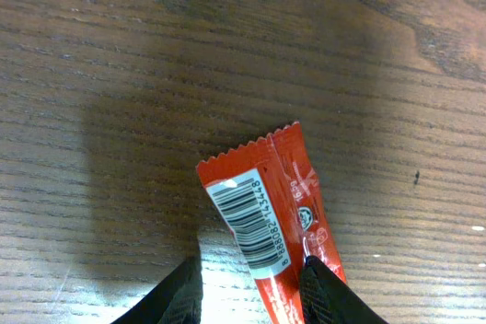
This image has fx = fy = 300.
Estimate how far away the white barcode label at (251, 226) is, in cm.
8.5
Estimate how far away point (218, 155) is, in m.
0.088
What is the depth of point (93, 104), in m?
0.079
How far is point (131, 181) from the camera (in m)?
0.085
